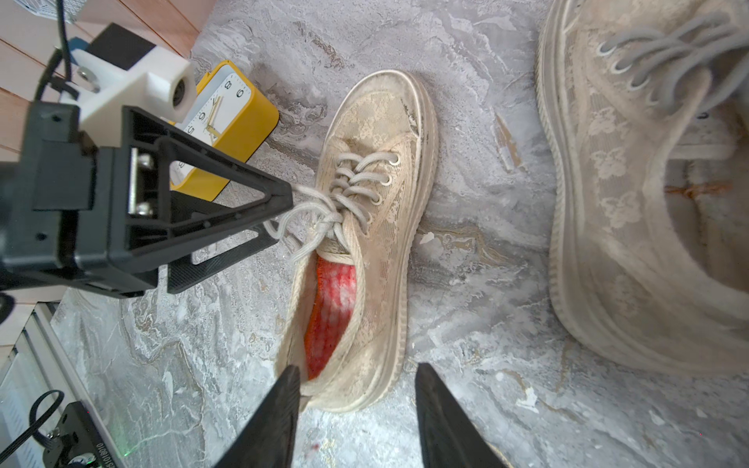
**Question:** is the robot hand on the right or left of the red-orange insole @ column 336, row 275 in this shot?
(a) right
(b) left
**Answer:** (a) right

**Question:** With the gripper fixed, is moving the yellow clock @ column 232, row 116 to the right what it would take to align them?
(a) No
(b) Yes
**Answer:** (b) Yes

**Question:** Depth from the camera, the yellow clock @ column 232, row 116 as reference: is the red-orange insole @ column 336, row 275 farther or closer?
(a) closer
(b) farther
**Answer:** (a) closer

